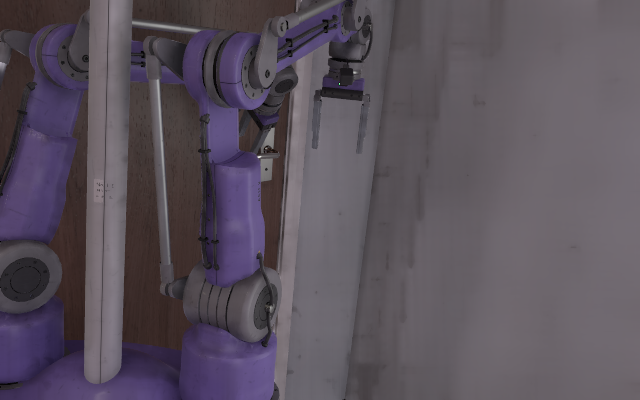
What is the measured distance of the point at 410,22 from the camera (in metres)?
1.626

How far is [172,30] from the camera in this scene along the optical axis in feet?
3.022

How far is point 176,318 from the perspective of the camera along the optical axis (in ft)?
5.033

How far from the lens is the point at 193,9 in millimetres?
1281

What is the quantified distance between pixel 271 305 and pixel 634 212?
0.854 m

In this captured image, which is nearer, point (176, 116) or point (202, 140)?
point (202, 140)

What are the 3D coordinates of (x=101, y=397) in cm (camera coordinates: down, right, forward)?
(28.3, -31.3, 82.2)

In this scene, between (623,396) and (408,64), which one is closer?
(623,396)

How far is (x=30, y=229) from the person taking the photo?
2.830 feet

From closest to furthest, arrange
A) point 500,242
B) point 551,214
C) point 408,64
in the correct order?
point 551,214 < point 500,242 < point 408,64

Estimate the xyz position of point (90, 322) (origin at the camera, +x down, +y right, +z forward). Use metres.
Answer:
(0.174, -0.326, 0.814)

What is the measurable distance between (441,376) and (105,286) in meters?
1.237

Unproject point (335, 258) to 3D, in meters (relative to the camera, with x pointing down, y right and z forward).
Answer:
(0.190, 0.050, 1.860)

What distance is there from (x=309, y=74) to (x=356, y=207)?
499 mm

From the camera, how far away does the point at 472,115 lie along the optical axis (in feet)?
4.970

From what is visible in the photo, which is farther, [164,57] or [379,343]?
[379,343]

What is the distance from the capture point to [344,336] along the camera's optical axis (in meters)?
2.028

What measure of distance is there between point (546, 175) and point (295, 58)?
0.796 meters

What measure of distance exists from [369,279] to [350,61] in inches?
39.62

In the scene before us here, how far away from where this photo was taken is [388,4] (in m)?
1.643

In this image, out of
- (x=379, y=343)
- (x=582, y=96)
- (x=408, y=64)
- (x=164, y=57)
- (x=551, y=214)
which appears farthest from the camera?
(x=379, y=343)

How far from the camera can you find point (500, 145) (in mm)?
1464

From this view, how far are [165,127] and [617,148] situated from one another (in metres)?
1.009
